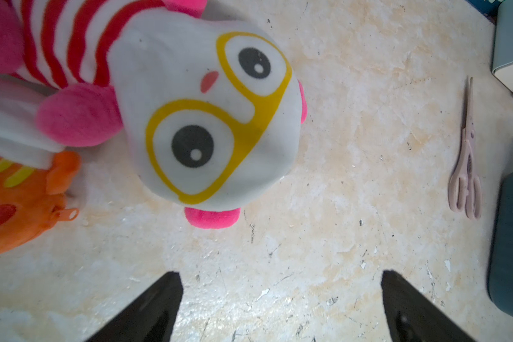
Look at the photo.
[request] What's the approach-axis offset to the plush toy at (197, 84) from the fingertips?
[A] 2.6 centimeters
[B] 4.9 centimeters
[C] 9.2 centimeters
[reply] B
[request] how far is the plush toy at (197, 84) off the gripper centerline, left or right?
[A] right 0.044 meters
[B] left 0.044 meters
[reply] B
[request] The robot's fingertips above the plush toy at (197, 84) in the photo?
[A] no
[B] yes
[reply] A
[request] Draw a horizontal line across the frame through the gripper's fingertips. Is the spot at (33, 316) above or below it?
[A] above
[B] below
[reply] B
